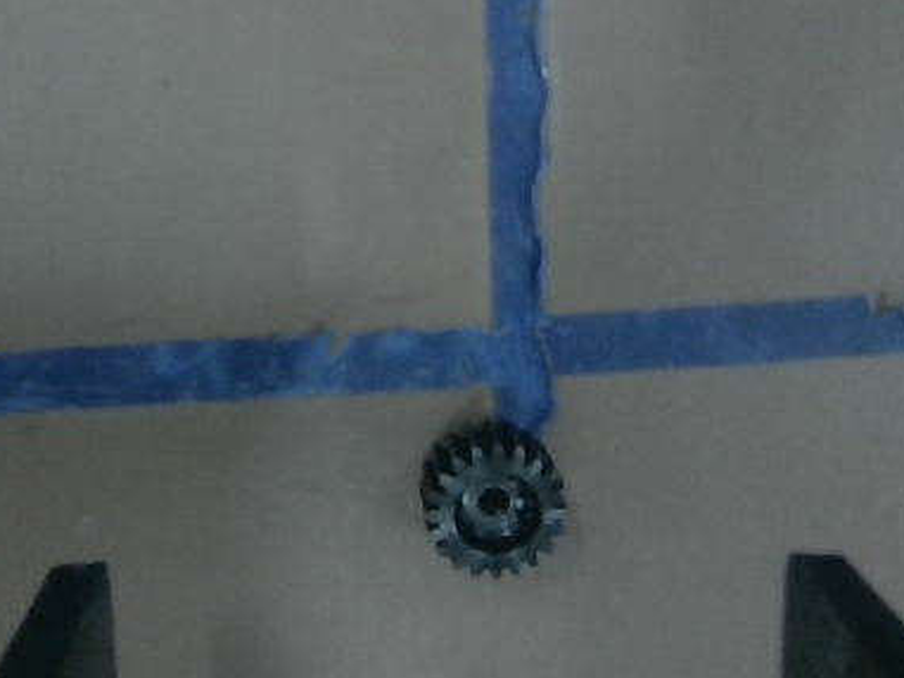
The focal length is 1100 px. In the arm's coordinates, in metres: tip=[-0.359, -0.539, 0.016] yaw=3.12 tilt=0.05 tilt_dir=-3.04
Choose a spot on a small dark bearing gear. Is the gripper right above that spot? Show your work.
Small dark bearing gear: at (494, 491)
Where the gripper would land: (433, 552)
Error right in the image ≈ 0.010 m
Error up in the image ≈ 0.010 m
Image right, in the arm's axes = (cos(yaw), sin(yaw)) = (cos(3.12), sin(3.12)) = (-1.000, 0.022)
Image up, in the arm's axes = (-sin(yaw), cos(yaw)) = (-0.022, -1.000)
Move = error right · image right + error up · image up = 0.010 · (-1.000, 0.022) + 0.010 · (-0.022, -1.000) = (-0.010, -0.010) m
Goal = tip + move = (-0.359, -0.539) + (-0.010, -0.010) = (-0.369, -0.549) m
Distance to move = √((-0.010)² + (-0.010)²) = 0.014 m
Lined up (within 0.02 m)? 0.014 < 0.02, so yes
